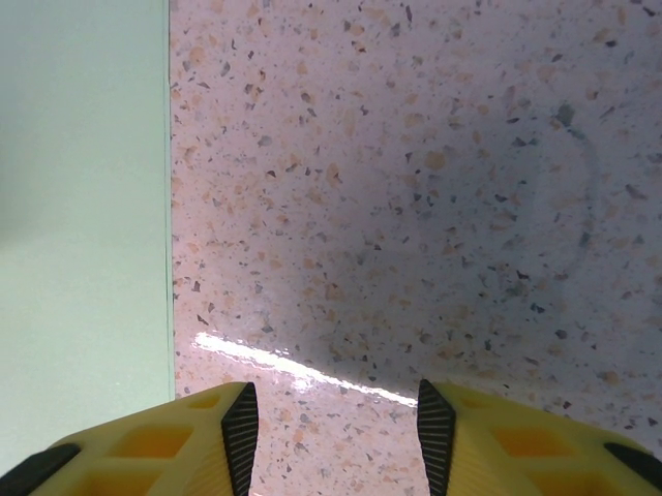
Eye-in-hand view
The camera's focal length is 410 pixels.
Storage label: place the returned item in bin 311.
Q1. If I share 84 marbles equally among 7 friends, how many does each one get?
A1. Each friend gets 12 marbles.

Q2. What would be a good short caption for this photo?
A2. Yellow gripper above a terrazzo-like surface

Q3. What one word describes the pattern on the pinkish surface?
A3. Speckled

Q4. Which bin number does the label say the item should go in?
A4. The label says it should go in bin 311.

Q5. distance camera the spot at pixel x=1, y=247
No need to be exact. Tell me briefly.
A5. 14 centimetres.

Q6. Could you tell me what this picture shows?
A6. Two yellow gripper fingers with dark ridged tips reach over a shiny, speckled stone-like surface, with a plain pale green area along the left side.

